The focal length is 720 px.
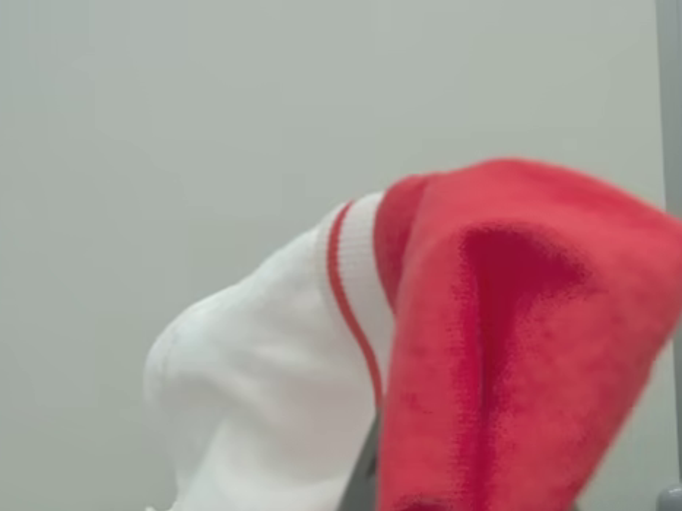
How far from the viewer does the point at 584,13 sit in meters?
0.545

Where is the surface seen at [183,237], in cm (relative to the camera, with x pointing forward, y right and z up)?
(58.8, -11.9, 1.3)

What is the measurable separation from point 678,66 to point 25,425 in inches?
23.82

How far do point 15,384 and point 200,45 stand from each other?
306mm

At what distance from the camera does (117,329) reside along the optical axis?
606 mm

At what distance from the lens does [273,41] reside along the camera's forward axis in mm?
554

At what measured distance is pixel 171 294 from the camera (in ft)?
1.962

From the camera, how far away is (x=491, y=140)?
567 millimetres

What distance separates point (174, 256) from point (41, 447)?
0.200 meters

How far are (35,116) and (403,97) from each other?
0.266 meters

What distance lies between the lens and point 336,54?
0.556 metres

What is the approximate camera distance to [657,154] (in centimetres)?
56.9

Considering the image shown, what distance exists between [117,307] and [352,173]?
21.3 cm

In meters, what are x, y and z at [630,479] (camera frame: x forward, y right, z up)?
(0.639, 0.273, -0.213)

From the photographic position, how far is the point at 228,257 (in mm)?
592

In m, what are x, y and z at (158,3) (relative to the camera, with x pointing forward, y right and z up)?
(0.549, -0.126, 0.177)

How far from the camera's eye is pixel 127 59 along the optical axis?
558 mm
